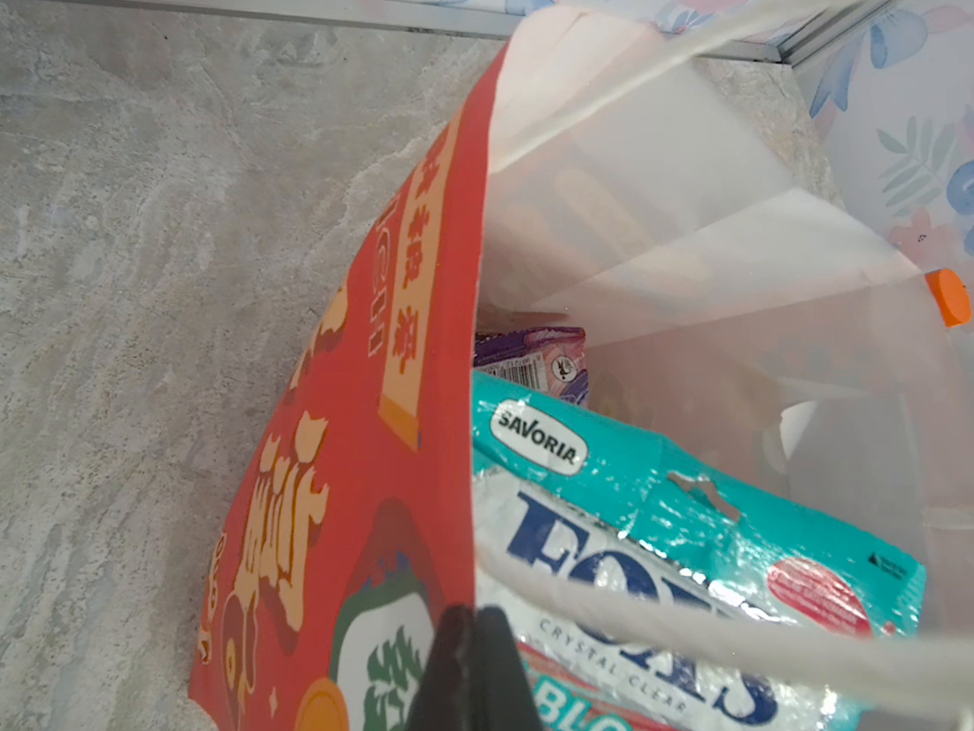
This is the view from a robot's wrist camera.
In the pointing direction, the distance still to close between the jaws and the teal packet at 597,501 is 4.3 cm.
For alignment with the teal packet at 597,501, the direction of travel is right.
